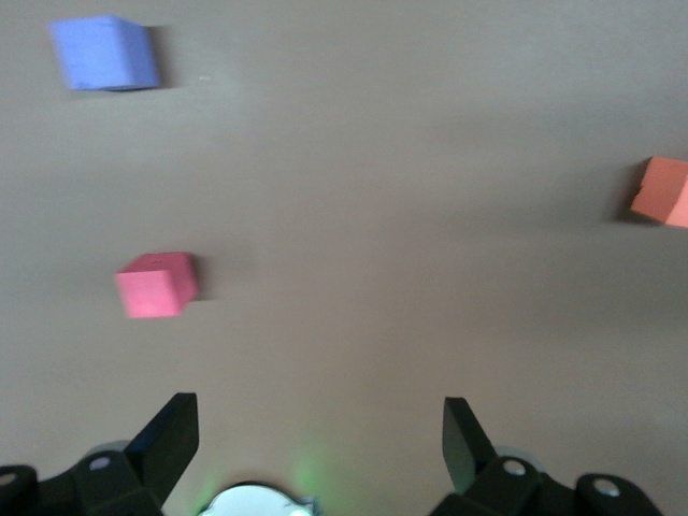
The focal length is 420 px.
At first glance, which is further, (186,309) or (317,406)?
(317,406)

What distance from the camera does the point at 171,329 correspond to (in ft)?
1.860

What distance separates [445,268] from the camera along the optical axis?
52.3 centimetres

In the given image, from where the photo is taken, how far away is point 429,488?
665 mm

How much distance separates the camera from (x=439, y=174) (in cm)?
48.0

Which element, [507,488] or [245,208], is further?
[245,208]

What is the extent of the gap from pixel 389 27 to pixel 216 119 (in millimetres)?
210

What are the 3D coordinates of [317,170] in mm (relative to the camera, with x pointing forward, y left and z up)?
(482, 34, 107)

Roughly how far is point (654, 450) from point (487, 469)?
2.320ft

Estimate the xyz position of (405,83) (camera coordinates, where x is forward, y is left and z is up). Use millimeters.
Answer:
(445, -63, 192)

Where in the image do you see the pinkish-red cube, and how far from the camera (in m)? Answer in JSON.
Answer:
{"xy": [158, 284], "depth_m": 0.476}

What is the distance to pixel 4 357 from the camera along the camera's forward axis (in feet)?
1.941

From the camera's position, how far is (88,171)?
0.489 metres

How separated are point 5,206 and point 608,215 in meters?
0.732

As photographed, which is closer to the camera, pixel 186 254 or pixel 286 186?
pixel 286 186

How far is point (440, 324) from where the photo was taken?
0.553 metres

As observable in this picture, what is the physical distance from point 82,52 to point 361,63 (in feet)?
0.884

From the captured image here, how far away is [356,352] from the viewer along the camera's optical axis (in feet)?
1.877
